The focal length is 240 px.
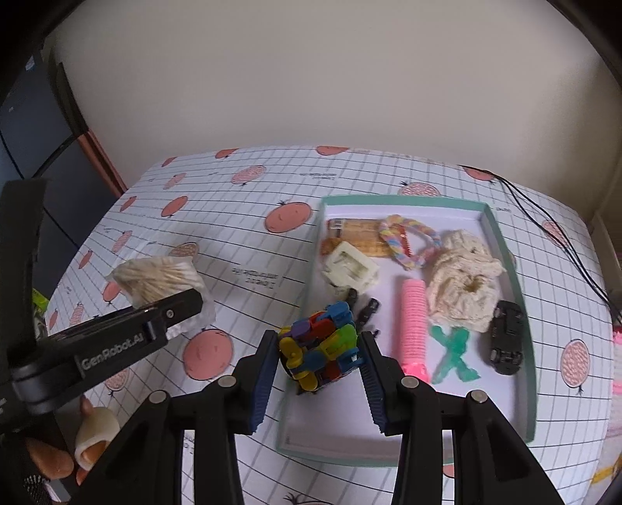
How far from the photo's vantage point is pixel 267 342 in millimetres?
107

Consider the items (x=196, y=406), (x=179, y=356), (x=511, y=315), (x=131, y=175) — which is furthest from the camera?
(x=131, y=175)

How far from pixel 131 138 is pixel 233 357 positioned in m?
1.19

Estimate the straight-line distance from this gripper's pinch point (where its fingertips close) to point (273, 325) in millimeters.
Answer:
131

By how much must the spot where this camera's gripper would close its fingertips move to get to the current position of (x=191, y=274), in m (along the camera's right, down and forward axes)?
(-0.102, -0.037, 0.047)

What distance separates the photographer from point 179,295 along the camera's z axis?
14.3 cm

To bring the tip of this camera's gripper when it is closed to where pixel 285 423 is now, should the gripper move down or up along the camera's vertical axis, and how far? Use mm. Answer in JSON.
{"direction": "down", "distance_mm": 94}

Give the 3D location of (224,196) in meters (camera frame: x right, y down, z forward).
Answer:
(-0.173, -0.147, 0.414)

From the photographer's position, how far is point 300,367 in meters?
0.11

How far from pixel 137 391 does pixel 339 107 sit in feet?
1.99

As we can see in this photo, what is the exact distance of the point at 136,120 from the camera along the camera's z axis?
634 millimetres

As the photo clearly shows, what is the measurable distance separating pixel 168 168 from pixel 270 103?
1.303 ft

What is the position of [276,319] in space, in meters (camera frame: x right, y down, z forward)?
(-0.041, 0.049, 0.253)

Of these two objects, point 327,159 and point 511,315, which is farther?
point 327,159

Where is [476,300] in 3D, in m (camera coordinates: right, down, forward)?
(0.153, 0.025, 0.188)

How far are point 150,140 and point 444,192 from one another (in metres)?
1.08

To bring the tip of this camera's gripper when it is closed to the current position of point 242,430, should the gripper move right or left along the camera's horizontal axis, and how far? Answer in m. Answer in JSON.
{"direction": "left", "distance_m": 0.026}

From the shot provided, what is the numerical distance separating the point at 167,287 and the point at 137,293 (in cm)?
2.8

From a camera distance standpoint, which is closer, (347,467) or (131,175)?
(347,467)

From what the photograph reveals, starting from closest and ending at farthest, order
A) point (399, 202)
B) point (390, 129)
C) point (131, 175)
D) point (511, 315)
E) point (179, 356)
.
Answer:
point (511, 315)
point (179, 356)
point (399, 202)
point (390, 129)
point (131, 175)

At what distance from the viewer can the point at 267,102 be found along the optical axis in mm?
450

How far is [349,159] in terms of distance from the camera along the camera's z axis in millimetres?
408

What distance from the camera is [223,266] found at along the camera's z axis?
312 mm

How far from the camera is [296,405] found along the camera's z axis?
196 mm

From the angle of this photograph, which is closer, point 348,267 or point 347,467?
point 347,467

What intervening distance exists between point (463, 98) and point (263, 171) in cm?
42.2

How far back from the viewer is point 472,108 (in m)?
0.29
